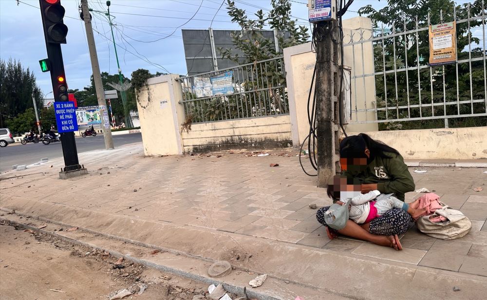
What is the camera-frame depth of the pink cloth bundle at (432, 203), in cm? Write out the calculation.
Edges: (418, 205), (443, 205)
Physical size across the view ≈ 22.7 cm
Size in pixels = 443 - 418 = 25 px
Focal length ≈ 350 px
Depth = focal length * physical size / size in pixels = 350 * 22.7 / 25 = 317.8 cm
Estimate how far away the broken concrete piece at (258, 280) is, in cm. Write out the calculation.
Edges: (249, 285), (267, 274)
Physical size across the view ≈ 18.2 cm
Size in pixels = sqrt((267 - 249)^2 + (285 - 274)^2) = 21 px
Depth = focal length * physical size / size in pixels = 350 * 18.2 / 21 = 303.3 cm
